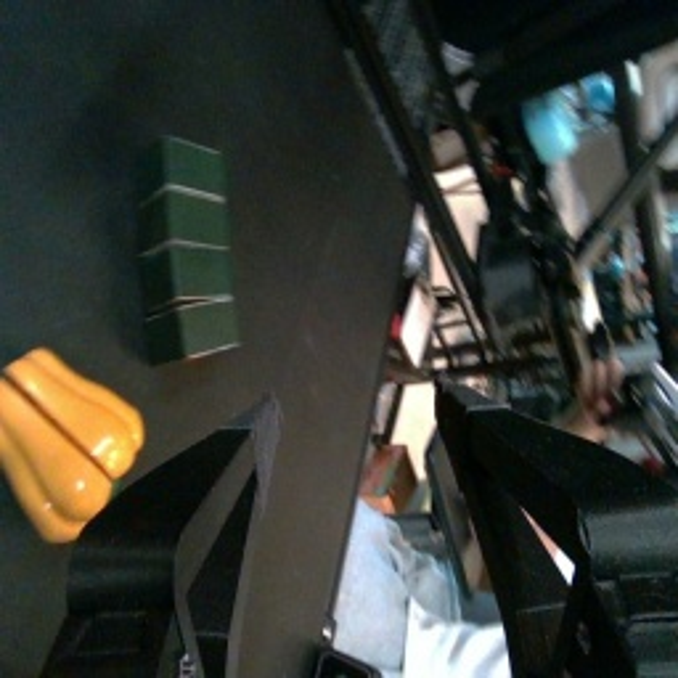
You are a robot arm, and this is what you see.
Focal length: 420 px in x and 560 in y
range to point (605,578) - 2.8 inches
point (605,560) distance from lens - 2.8 inches
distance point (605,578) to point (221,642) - 3.2 inches
